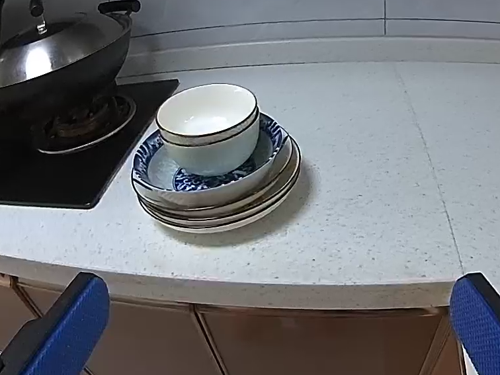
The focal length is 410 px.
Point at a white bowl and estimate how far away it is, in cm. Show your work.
Pixel: (204, 113)
Edge pixels: (156, 124), (257, 104)
Apparent span = sqrt((257 - 156)**2 + (124 - 104)**2) = 103 px
Physical span ~ 10.8 cm
Depth = focal length * physical span / apparent span = 410 * 10.8 / 103 = 43.0 cm
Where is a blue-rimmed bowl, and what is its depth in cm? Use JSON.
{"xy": [153, 188], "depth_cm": 38.0}
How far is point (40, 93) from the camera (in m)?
0.507
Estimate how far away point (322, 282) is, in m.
0.356
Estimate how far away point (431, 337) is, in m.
0.400
